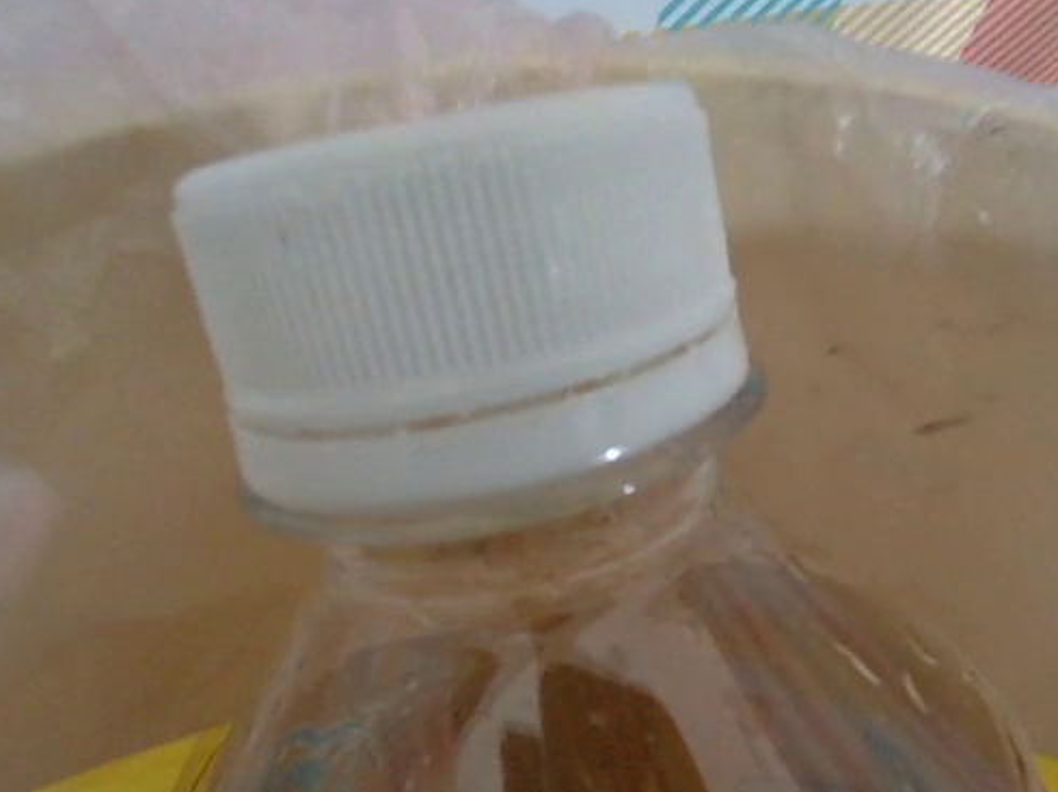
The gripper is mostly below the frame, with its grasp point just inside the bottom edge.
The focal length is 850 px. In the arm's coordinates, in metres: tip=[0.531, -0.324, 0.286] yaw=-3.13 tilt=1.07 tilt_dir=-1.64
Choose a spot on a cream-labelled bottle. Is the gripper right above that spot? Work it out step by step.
Cream-labelled bottle: pixel (566, 726)
Where the gripper would land: (607, 768)
Offset right in the picture ≈ -0.008 m
Offset up in the picture ≈ -0.006 m (measured parallel to the ground, though from here the point appears above the landing spot)
Picture right, in the arm's axes = (cos(yaw), sin(yaw)) = (cos(-3.13), sin(-3.13)) = (-1.000, -0.012)
Picture up, in the arm's axes = (-sin(yaw), cos(yaw)) = (0.012, -1.000)
Move = offset right × picture right + offset up × picture up = -0.008 × (-1.000, -0.012) + (-0.006) × (0.012, -1.000) = (0.008, 0.006) m
Goal = tip + move = (0.531, -0.324) + (0.008, 0.006) = (0.539, -0.318) m
Distance to move = √(0.008² + 0.006²) = 0.010 m
Lined up (within 0.02 m)? 0.010 < 0.02, so yes
